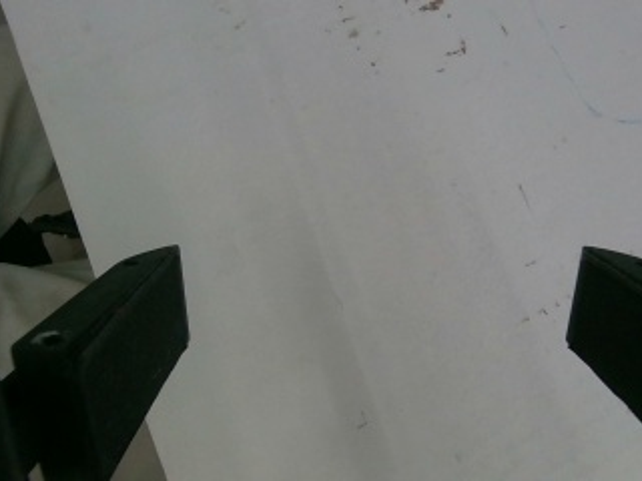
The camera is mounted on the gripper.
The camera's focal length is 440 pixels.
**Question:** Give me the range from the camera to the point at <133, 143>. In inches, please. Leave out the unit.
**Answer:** 9.7

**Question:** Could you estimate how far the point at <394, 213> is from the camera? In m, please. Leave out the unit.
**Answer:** 0.245

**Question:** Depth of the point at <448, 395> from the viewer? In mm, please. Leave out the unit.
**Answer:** 231

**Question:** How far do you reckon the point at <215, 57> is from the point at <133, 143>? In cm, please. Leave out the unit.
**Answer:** 6.9

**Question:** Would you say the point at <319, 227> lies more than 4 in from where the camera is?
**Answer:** yep

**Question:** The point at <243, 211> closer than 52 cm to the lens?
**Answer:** yep

